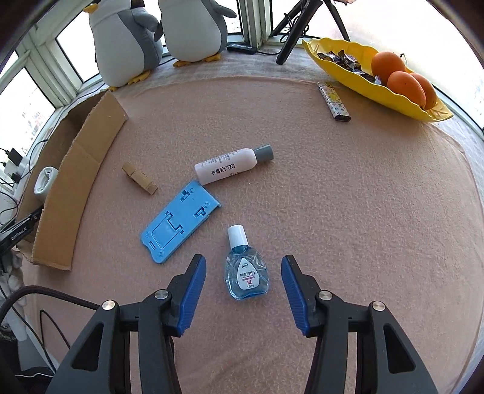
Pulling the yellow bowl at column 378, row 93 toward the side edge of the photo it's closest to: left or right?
right

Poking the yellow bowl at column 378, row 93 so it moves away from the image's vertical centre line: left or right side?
left

